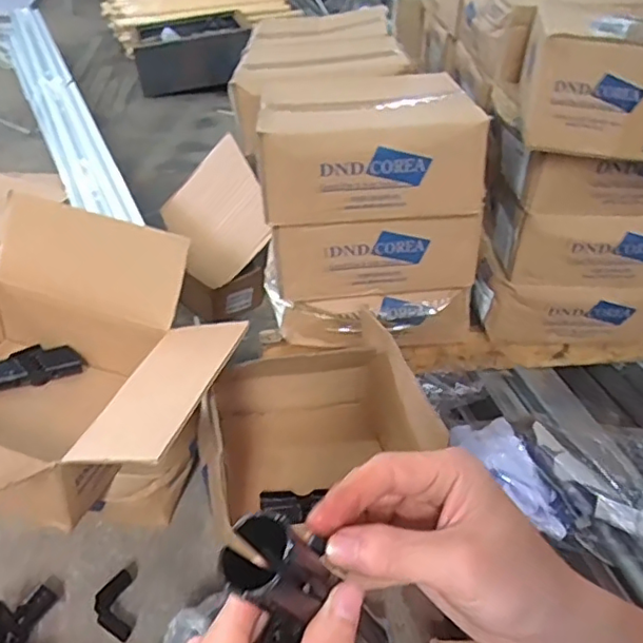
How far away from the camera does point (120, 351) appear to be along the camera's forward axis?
0.973 metres

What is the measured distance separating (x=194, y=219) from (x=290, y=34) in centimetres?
46.3

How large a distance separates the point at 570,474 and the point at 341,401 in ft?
1.197

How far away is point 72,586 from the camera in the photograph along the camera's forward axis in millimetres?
851

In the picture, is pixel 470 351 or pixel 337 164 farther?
pixel 470 351

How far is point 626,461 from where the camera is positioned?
90.6 cm

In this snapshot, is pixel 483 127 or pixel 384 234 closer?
pixel 483 127

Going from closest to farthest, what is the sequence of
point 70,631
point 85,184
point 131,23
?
1. point 70,631
2. point 85,184
3. point 131,23

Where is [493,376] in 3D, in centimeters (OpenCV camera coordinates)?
(30.8, 9.9, 111.8)

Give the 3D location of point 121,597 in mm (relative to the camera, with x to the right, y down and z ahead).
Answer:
(-276, 381, 866)

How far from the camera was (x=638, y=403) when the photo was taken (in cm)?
114.0

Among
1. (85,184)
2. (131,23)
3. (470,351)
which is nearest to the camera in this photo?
(470,351)

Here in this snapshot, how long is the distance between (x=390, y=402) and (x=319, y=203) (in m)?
0.350

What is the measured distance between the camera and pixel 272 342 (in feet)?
3.474

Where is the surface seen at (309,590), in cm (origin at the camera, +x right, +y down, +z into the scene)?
(-0.5, 11.4, 26.4)

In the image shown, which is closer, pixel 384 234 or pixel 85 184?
pixel 384 234

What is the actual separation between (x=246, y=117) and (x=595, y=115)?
0.554 metres

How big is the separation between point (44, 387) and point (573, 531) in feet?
2.636

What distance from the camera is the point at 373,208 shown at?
880mm

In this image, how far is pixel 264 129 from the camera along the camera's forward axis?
2.716 feet

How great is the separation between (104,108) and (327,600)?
2.465 metres

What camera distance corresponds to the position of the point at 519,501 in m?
0.896

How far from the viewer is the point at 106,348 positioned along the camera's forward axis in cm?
97.7
